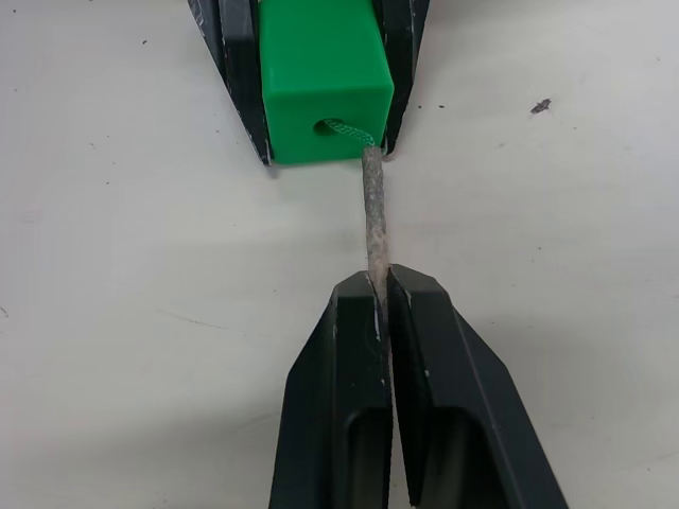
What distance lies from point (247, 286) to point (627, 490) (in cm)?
9.3

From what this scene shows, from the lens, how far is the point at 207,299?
10.0cm

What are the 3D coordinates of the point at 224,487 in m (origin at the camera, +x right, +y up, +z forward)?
(-0.024, -0.049, 0.086)

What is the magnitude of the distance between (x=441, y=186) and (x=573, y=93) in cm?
5.3

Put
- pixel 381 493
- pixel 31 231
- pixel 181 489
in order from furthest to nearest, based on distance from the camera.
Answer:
pixel 31 231 → pixel 181 489 → pixel 381 493

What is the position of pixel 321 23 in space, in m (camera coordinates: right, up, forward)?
(-0.004, 0.052, 0.094)

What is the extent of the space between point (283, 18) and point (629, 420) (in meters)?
0.12

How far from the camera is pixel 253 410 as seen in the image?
0.09 metres

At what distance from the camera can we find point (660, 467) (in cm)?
8.7

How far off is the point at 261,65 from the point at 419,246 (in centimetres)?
5.6

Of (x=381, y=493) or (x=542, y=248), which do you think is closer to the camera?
(x=381, y=493)

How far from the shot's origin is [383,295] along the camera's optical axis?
100 millimetres

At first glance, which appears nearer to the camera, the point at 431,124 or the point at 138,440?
the point at 138,440

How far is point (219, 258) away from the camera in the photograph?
10.4 centimetres

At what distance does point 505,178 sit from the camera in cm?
11.2

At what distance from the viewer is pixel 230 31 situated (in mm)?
92

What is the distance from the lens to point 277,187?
111 millimetres
